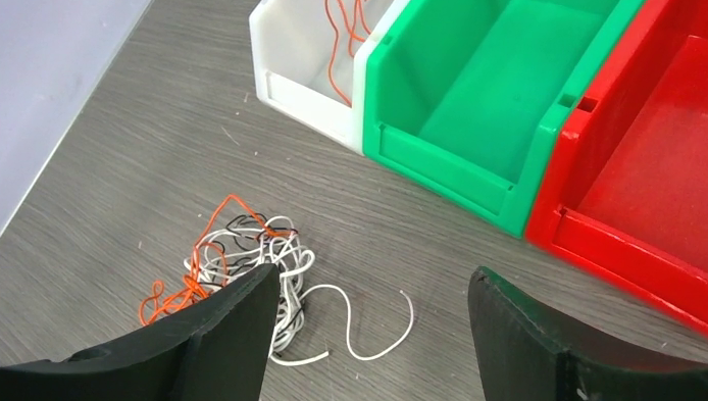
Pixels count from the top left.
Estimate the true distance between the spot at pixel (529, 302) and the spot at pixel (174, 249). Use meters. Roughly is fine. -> 0.35
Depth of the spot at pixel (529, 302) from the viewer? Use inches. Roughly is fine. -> 4
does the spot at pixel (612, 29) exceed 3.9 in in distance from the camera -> Yes.
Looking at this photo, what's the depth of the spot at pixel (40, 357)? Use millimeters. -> 412
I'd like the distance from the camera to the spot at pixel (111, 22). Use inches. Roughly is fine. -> 25
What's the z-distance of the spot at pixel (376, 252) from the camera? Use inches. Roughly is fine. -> 12
